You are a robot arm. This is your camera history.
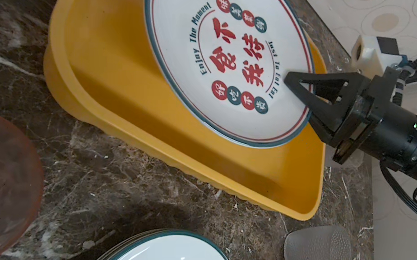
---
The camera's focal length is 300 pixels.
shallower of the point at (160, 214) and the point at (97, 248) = The point at (97, 248).
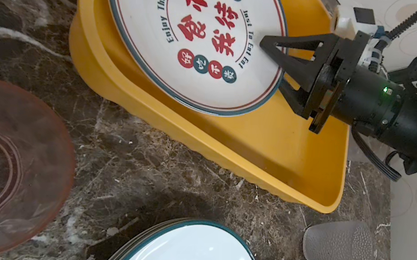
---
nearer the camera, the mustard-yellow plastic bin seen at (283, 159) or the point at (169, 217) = The point at (169, 217).
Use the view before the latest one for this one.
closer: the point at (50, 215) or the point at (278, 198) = The point at (50, 215).
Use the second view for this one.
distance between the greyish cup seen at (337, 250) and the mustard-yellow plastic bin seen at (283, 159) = 5.2 inches.
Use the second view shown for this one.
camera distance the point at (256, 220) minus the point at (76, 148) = 4.8 inches.
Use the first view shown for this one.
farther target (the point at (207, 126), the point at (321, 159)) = The point at (321, 159).
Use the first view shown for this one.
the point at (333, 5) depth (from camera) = 26.1 inches.
